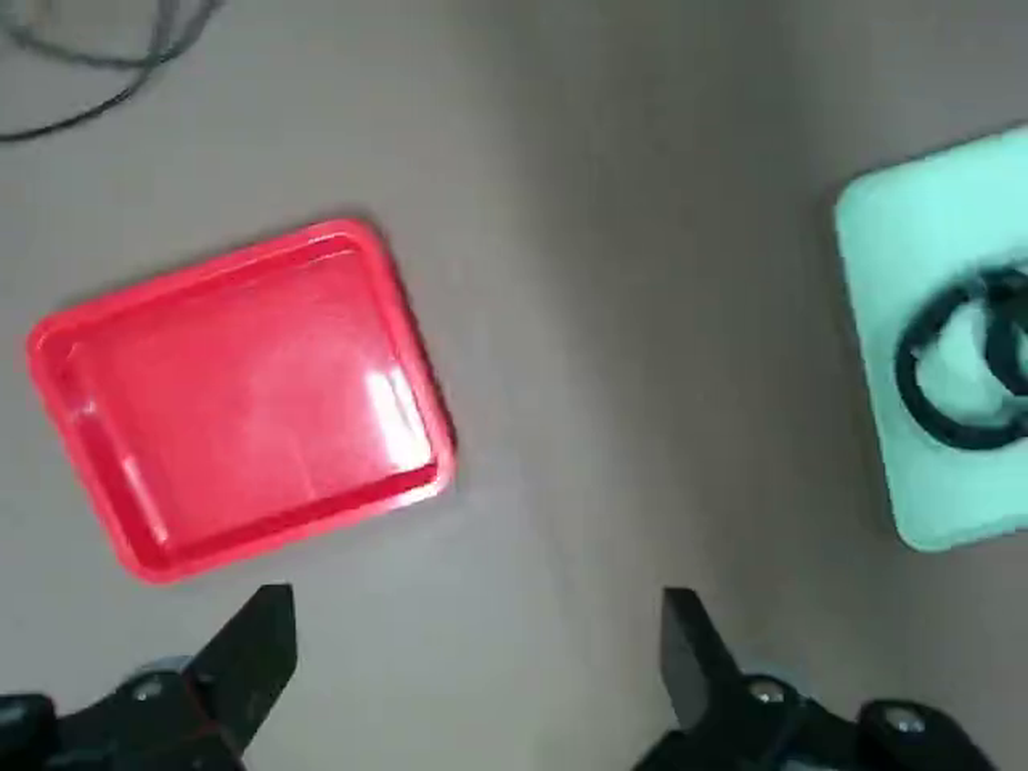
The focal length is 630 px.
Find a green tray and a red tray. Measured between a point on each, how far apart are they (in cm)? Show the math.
Green tray: at (937, 217), depth: about 58.0 cm
Red tray: at (244, 405), depth: about 58.1 cm
Offset in the image plane: about 67.3 cm
Depth offset = 58.1 - 58.0 = 0.1 cm
Total distance = sqrt(offset in the image plane^2 + depth offset^2) = sqrt(67.3^2 + 0.1^2) = 67.3 cm
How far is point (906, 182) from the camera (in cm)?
57.3
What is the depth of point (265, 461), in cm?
59.1
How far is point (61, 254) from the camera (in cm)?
55.3
